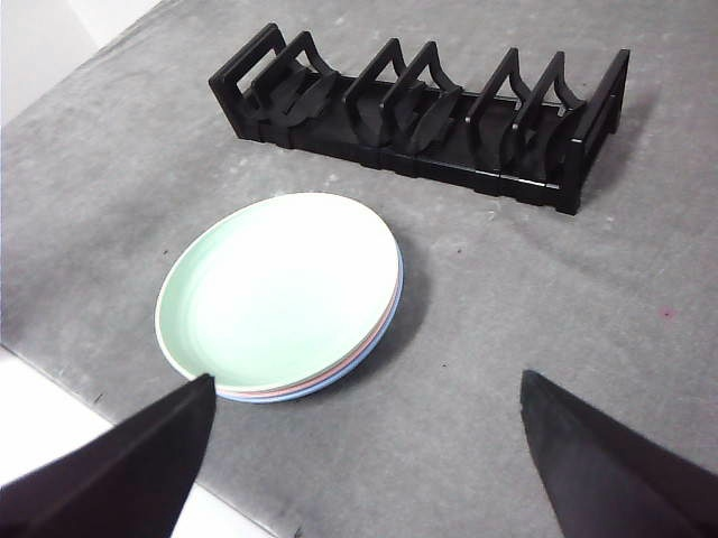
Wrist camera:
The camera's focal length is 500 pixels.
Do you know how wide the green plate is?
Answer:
about 0.199 metres
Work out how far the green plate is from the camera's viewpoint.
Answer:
about 0.446 metres
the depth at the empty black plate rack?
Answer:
about 0.511 metres
